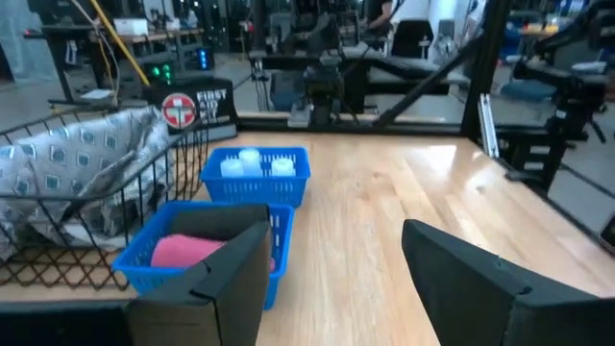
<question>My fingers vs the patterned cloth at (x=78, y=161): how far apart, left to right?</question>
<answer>282 mm to the left</answer>
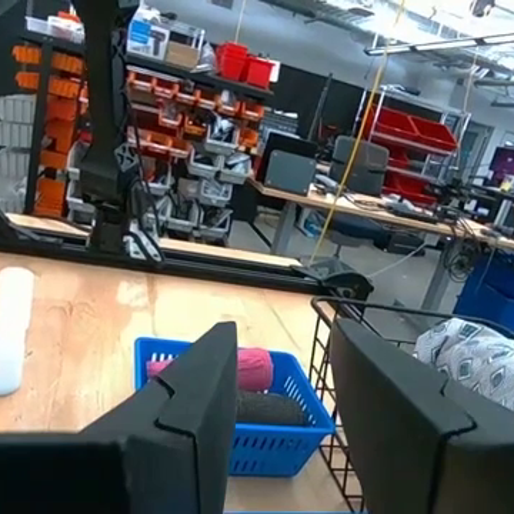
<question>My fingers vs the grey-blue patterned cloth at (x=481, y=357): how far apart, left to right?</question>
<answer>191 mm to the right</answer>
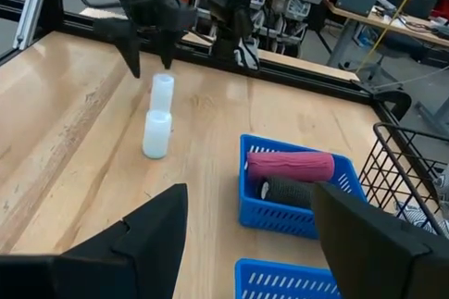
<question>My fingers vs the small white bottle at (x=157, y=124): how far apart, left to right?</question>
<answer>93 mm to the left</answer>
